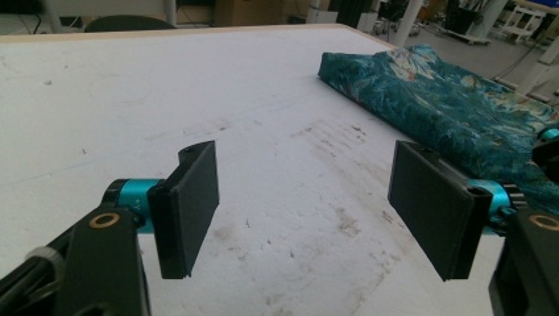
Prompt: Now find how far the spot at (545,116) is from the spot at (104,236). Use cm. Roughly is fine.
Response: roughly 47 centimeters

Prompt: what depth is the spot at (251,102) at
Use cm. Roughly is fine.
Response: roughly 27 centimeters

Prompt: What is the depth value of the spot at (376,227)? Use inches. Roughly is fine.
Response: roughly 7 inches

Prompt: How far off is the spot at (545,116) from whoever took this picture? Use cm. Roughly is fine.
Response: roughly 35 centimeters

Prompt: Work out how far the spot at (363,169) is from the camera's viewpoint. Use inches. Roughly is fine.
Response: roughly 9 inches

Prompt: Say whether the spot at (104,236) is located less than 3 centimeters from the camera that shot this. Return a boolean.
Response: false

